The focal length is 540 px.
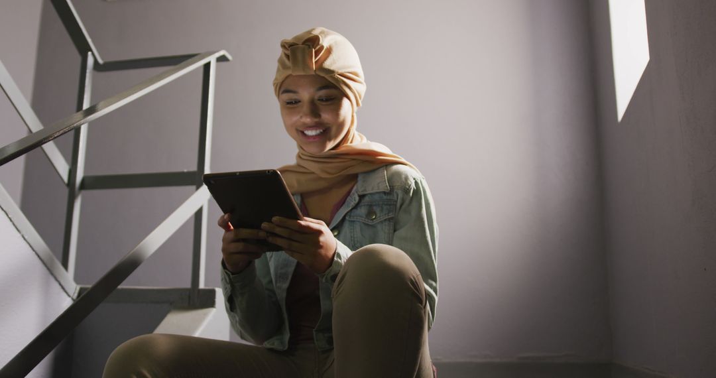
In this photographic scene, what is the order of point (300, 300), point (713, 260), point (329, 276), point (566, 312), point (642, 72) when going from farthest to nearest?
point (566, 312), point (642, 72), point (713, 260), point (300, 300), point (329, 276)

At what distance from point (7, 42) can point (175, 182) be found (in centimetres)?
209

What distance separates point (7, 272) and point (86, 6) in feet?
7.80

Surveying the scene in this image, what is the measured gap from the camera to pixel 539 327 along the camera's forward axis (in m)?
2.40

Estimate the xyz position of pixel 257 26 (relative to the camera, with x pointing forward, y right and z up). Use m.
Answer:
(2.93, -0.55, 0.89)

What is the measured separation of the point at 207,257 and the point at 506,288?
1477 millimetres

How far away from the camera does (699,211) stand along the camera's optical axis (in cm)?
143

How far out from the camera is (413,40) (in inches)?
108

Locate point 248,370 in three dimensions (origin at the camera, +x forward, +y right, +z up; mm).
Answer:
(922, -188, -312)

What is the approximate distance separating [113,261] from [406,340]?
2.55m

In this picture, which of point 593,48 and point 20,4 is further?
point 20,4

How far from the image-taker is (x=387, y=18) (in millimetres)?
2797

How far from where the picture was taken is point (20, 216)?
135 centimetres

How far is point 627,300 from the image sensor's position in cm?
214

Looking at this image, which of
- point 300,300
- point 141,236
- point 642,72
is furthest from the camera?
point 141,236

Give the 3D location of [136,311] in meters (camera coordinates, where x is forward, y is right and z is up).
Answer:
(1.58, -0.65, -0.36)

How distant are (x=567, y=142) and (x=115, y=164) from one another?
2339 millimetres

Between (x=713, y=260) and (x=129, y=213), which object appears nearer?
(x=713, y=260)

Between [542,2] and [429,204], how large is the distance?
6.55 feet

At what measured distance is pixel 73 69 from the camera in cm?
308

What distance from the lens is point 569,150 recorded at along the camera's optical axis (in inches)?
98.8

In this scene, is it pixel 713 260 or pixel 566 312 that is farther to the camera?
pixel 566 312

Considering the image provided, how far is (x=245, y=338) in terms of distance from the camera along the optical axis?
1.13m
